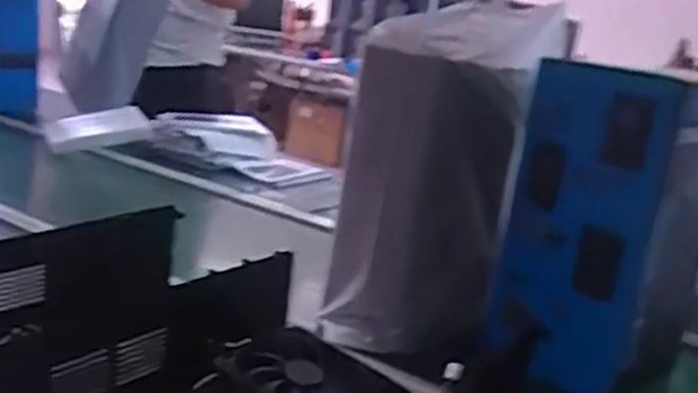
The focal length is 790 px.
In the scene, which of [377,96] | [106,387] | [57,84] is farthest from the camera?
[57,84]

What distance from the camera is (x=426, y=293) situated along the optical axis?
3.316ft

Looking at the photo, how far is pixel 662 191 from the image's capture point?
0.85 meters

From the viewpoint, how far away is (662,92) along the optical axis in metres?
0.81

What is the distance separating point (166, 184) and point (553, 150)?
3.266ft

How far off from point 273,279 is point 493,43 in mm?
352

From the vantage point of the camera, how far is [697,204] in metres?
0.94

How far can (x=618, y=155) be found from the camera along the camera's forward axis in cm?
87.4

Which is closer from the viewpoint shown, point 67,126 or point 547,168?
point 547,168

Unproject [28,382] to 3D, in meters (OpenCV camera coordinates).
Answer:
(-0.259, 0.150, 0.625)

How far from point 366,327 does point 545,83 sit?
35.9cm

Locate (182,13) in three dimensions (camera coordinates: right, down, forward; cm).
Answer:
(-42.1, -46.2, 199.3)

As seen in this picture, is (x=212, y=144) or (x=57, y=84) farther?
(x=57, y=84)

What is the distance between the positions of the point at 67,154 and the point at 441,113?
103.4cm

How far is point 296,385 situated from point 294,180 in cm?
109.7

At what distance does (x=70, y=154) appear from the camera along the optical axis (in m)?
1.69

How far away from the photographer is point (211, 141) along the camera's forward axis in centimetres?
175.1

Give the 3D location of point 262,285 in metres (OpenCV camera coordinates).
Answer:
(-0.094, 0.096, 0.856)

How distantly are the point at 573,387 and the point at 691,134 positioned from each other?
0.32 m

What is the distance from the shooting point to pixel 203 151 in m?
1.75

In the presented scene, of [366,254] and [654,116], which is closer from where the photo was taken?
[654,116]

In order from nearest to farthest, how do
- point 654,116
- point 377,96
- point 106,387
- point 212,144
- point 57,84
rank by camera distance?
point 106,387 → point 654,116 → point 377,96 → point 212,144 → point 57,84

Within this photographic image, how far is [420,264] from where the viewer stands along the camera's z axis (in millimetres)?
1014
